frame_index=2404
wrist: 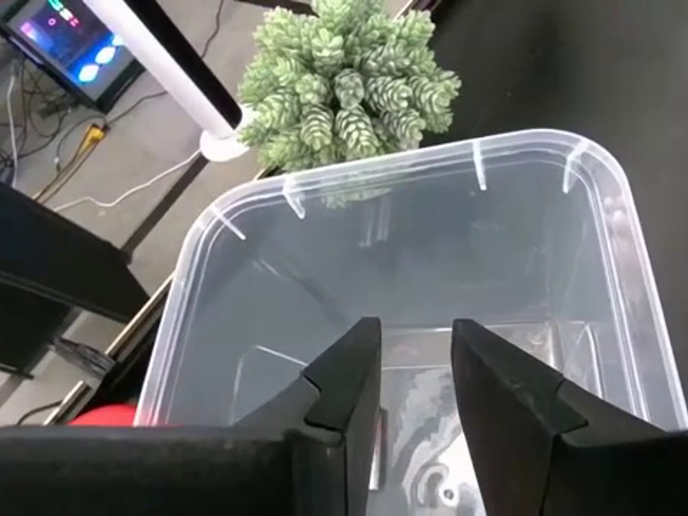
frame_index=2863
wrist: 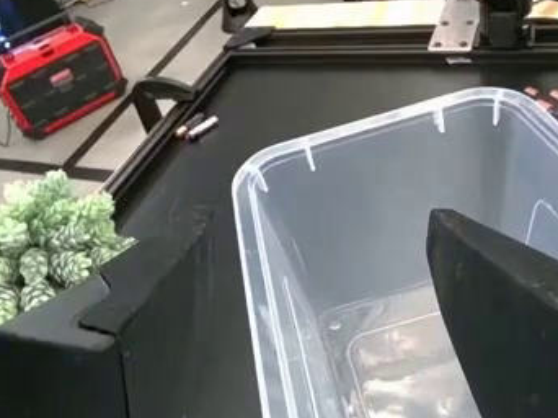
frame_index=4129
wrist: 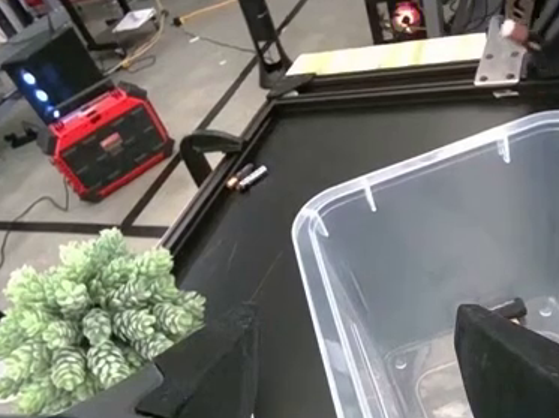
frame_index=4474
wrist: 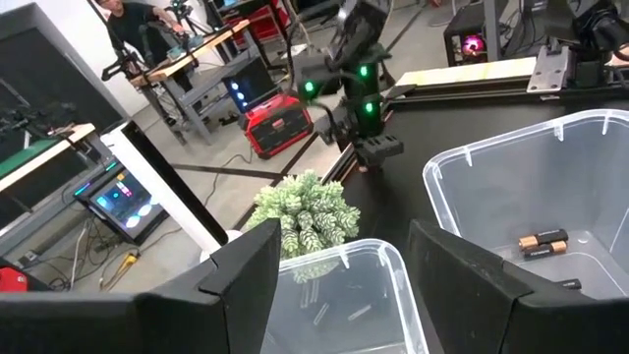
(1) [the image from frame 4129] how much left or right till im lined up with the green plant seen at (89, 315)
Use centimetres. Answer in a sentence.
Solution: The horizontal offset in the image from the tool tip to the green plant seen at (89, 315) is 16.5 cm to the left.
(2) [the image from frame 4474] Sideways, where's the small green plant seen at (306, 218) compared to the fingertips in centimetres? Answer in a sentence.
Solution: The TCP must translate sideways to align with the small green plant seen at (306, 218), by 2.6 cm to the left.
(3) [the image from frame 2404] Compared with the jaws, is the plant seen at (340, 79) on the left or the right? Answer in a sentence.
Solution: In the photo, the plant seen at (340, 79) is found to the left of the gripper.
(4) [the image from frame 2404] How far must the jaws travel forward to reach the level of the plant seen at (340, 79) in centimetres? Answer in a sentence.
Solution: The forward offset of the plant seen at (340, 79) from the gripper's fingertips along the tool axis is 20.8 cm.
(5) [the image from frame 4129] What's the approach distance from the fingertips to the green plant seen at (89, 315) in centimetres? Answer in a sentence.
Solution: The approach-axis offset between the TCP and the green plant seen at (89, 315) is 19.5 cm.
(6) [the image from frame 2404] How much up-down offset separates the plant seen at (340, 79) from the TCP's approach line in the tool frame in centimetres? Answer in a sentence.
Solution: Relative to where the jaws point in the wrist view, the plant seen at (340, 79) is 6.4 cm up.
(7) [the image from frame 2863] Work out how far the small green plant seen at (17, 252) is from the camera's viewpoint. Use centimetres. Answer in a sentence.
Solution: The small green plant seen at (17, 252) sits 36.2 cm from the camera.
